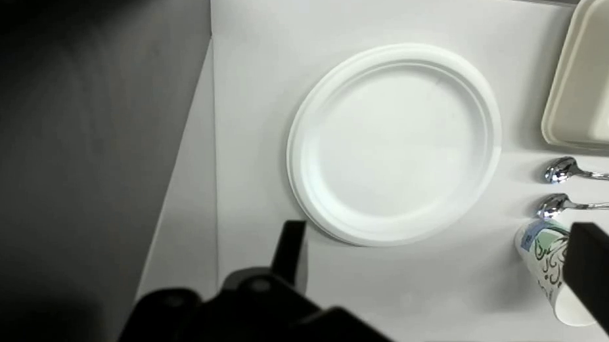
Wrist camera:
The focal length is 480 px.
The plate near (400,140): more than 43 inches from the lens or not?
no
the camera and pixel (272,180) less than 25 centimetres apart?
no
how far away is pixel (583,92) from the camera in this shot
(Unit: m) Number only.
0.430
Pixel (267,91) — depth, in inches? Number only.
18.0
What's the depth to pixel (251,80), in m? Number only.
0.452
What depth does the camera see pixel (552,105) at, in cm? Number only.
45.6
